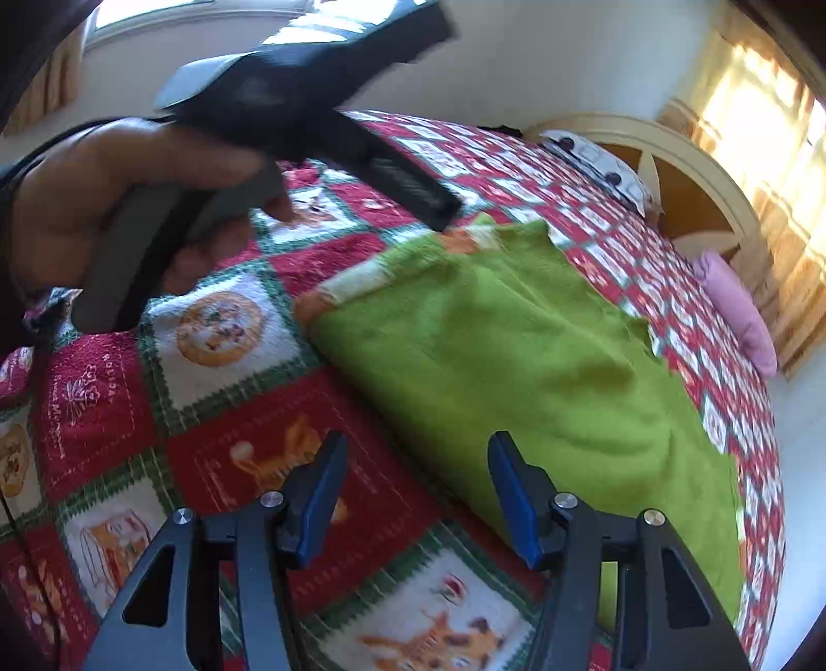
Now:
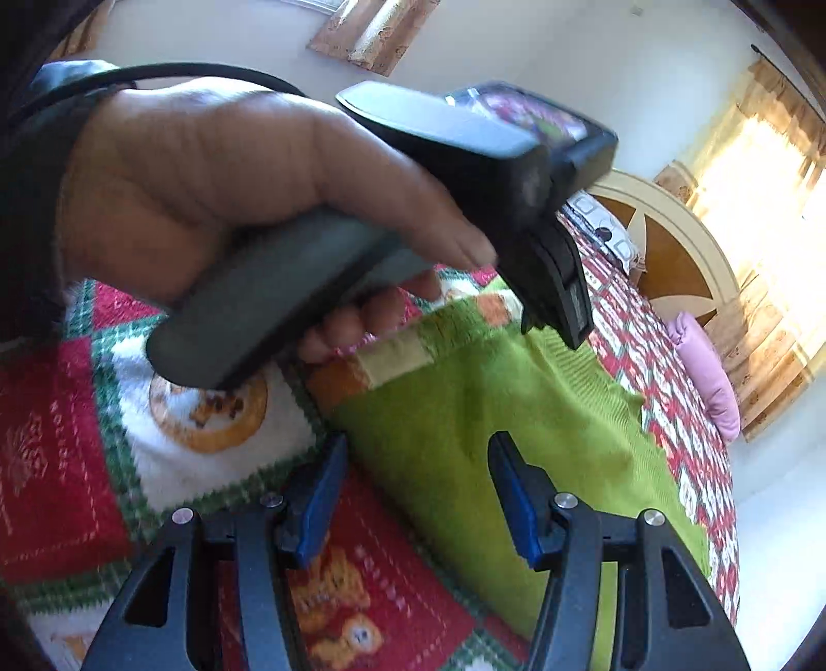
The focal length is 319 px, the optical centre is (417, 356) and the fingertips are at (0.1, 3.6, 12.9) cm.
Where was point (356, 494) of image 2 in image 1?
[340, 397]
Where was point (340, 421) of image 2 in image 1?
[318, 336]
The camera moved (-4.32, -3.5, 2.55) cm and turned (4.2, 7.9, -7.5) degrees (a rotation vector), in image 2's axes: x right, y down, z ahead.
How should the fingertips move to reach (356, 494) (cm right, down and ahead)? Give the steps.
In image 1: (340, 397)
Lens distortion: too large to triangulate
Estimated depth ~ 11.0 cm
Right of the camera ~ -2.3 cm
Down from the camera ~ 5.2 cm
Offset = (right, down, depth) - fingertips = (-2.3, 5.2, 11.0) - (0.1, 3.6, 12.9) = (-2.4, 1.6, -1.9) cm
Is that point where the fingertips would close? maybe
